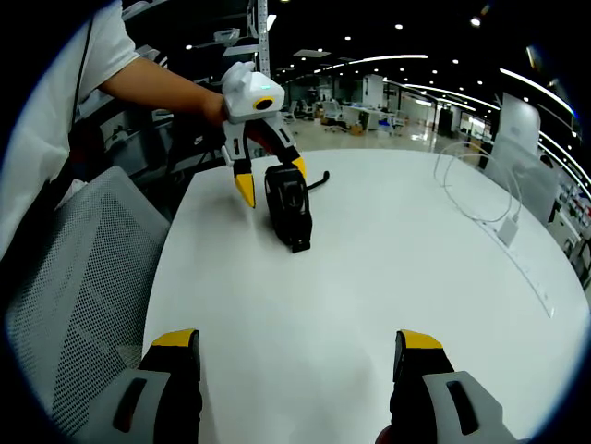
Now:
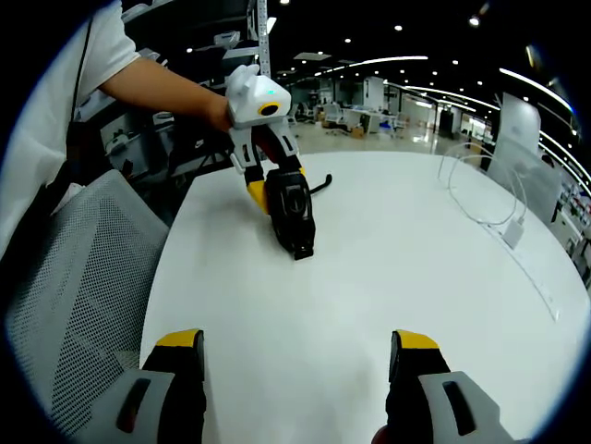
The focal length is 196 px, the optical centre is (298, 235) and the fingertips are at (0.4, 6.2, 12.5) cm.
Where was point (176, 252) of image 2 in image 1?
[176, 248]
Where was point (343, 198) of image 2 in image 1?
[341, 194]
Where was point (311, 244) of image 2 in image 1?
[308, 238]
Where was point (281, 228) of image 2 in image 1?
[278, 222]
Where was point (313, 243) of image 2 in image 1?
[310, 237]
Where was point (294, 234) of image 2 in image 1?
[291, 228]
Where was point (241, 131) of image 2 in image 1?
[235, 125]
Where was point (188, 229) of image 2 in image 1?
[188, 225]
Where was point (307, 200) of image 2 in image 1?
[305, 195]
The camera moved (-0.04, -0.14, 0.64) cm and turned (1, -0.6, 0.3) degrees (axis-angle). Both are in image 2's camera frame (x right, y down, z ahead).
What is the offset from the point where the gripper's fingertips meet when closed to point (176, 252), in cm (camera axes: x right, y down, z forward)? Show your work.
In image 1: (176, 248)
Lens distortion: too large to triangulate
Estimated depth ≈ 24.9 cm
Right of the camera ≈ -18.0 cm
Down from the camera ≈ 2.6 cm
Offset = (right, down, depth) − fingertips = (-18.0, 2.6, 24.9) − (0.4, 6.2, 12.5) = (-18.4, -3.6, 12.4) cm
Is that point where the fingertips would close? no
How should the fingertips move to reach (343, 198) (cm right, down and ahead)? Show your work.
In image 1: (341, 194)
Lens distortion: small
Without the rotation = (341, 194) rotated by (-1, 0.6, -0.3) degrees = (343, 197)
Disparity in y = 197 − 198 = -1 px, too small to triangulate
Estimated depth ≈ 34.1 cm
Right of the camera ≈ 8.2 cm
Down from the camera ≈ -6.6 cm
Offset = (right, down, depth) − fingertips = (8.2, -6.6, 34.1) − (0.4, 6.2, 12.5) = (7.8, -12.8, 21.6) cm
Is that point where the fingertips would close? no
